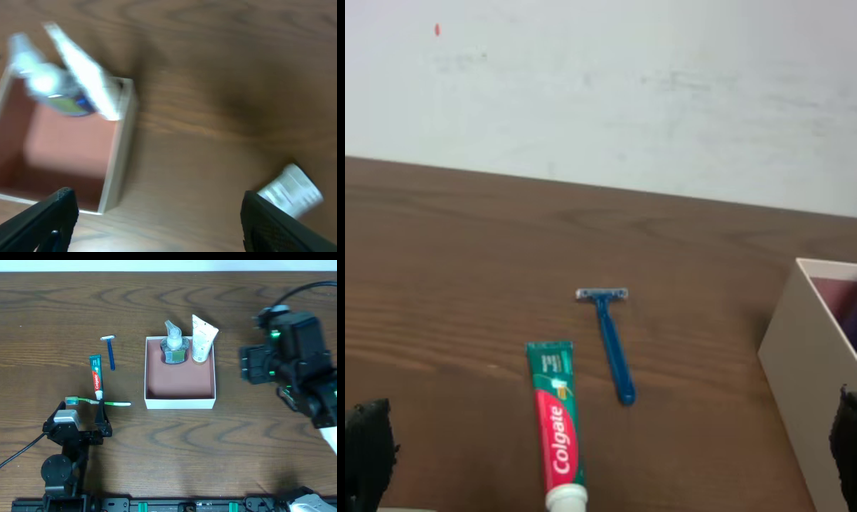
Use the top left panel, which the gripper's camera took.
The camera's distance to the container seen at column 53, row 154 comes out to 16in.
The lateral correction needed for the container seen at column 53, row 154 is to the left.
